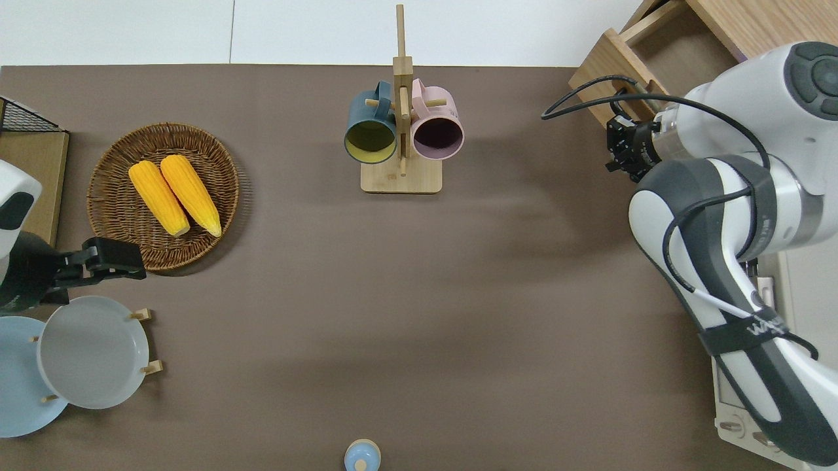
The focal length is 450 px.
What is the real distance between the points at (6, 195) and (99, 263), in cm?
10.2
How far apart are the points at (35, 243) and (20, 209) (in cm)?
5.7
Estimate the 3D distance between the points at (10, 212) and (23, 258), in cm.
5.2
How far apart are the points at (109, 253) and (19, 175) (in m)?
0.110
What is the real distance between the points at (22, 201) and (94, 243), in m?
0.085
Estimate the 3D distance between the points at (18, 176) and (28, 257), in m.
0.075
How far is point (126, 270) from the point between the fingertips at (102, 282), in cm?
7.2
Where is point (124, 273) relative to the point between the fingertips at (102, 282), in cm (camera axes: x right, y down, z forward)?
5.4, -1.5, -4.5
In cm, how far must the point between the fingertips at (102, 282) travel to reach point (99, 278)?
7.8
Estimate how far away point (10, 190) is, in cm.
34.1
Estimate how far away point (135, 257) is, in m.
0.474
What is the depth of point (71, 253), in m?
0.427
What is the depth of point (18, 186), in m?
0.344
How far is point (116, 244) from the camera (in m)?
0.449
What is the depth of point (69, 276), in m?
0.433
